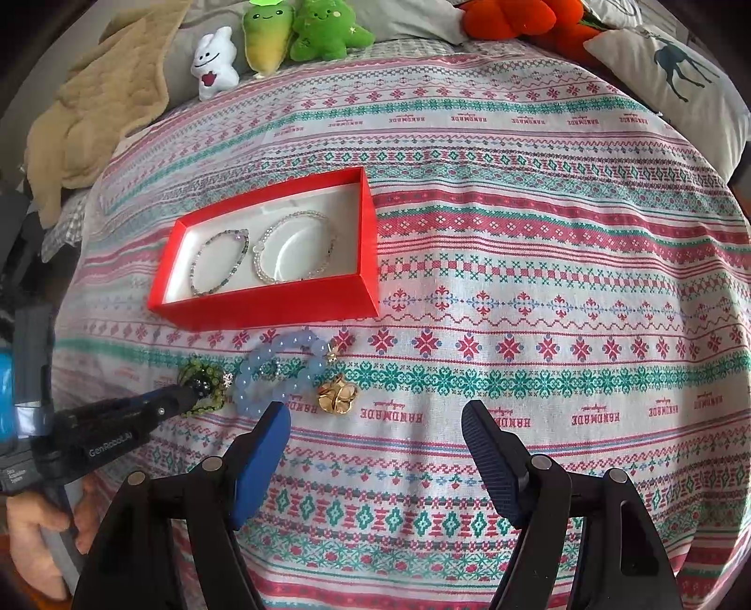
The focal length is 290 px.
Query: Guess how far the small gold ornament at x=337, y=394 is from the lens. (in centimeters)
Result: 18 centimeters
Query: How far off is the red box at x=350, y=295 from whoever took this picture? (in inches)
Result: 7 inches
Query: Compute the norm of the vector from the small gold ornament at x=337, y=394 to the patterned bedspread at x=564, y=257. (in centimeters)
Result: 20 centimeters
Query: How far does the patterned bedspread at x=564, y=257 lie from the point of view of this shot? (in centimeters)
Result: 19 centimeters
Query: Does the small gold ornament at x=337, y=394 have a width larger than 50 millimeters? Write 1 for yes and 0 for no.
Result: 0
